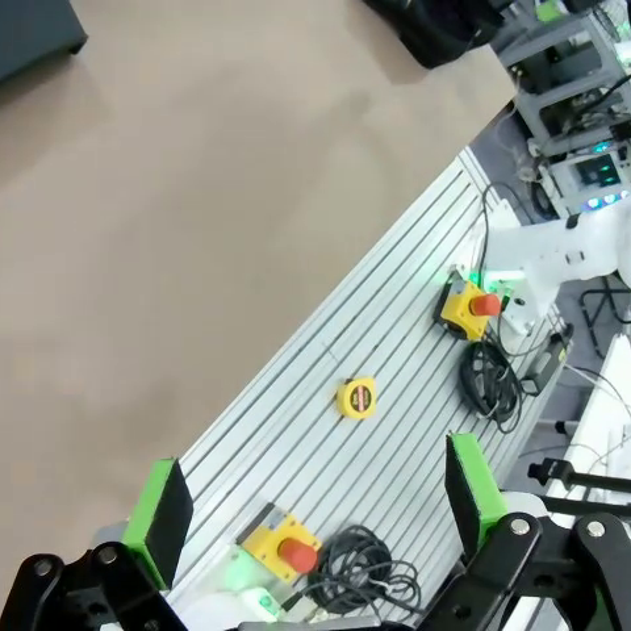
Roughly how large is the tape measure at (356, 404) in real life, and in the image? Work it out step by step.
Real size ≈ 5.8 cm
Edges: (356, 379), (356, 418)
Apparent size = 418 - 379 = 39 px
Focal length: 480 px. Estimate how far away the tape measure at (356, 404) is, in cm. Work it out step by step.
Distance from the camera = focal length × real size / apparent size = 480 × 5.8 / 39 = 71.4 cm
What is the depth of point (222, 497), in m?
0.595
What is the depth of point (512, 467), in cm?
91.9
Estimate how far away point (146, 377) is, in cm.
42.0
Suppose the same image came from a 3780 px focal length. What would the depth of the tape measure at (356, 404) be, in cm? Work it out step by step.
Distance from the camera = focal length × real size / apparent size = 3780 × 5.8 / 39 = 562.2 cm
